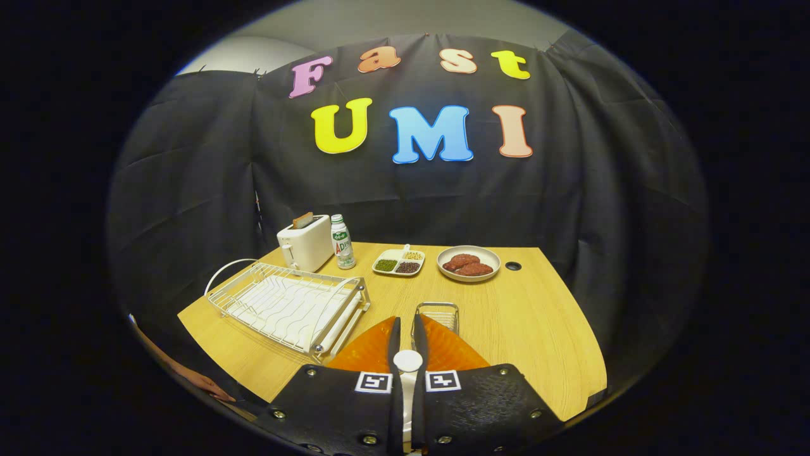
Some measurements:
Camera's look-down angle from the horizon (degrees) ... 19 degrees
